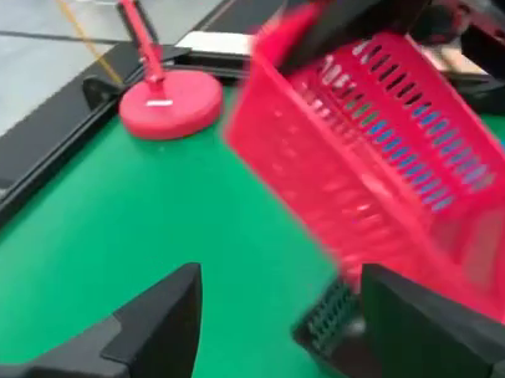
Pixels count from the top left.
**Give the fingertip-relative position of the red basket at (360, 136), gripper frame.**
I'd say 5 centimetres right, 2 centimetres up and 13 centimetres forward.

